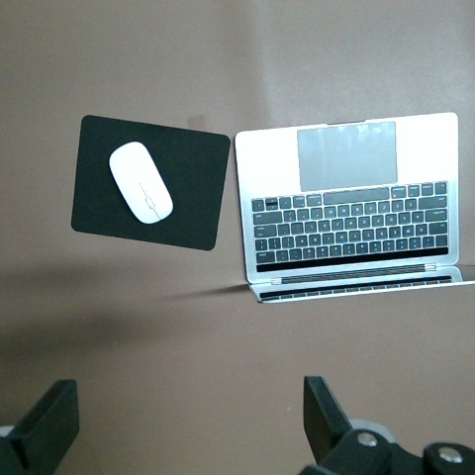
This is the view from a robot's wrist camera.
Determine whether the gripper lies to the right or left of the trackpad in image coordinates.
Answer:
left
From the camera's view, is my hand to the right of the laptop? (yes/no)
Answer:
no
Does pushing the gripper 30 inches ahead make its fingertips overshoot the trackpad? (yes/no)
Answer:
yes
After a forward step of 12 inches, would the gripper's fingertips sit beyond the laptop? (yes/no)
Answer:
no
